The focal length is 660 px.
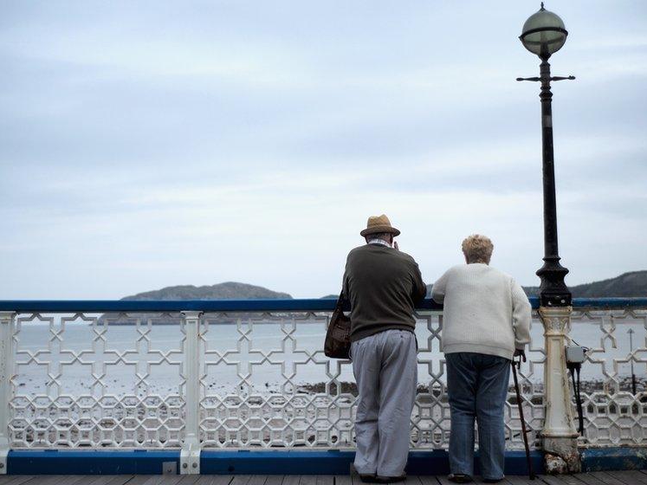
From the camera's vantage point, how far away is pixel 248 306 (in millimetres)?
5376

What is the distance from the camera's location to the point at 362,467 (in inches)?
196

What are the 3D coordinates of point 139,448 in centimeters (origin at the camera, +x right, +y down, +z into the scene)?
(-151, 168, 541)

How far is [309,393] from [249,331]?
0.77 meters

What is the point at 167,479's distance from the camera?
5130mm

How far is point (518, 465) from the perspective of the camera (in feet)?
17.4

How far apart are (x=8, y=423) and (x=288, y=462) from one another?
7.60 ft

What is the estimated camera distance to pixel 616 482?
499 cm

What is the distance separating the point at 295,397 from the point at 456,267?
1659 millimetres

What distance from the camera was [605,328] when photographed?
214 inches

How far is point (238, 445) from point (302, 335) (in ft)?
211

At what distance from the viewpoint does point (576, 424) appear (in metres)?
5.49

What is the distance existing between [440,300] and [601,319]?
1411mm

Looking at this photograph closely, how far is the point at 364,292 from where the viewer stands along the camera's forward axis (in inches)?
199

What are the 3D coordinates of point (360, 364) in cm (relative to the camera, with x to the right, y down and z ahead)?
(28, 92, 501)

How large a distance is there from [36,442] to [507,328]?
388cm

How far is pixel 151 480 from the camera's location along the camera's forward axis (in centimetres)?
510

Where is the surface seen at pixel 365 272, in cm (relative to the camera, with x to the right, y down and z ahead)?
(32, 23, 505)
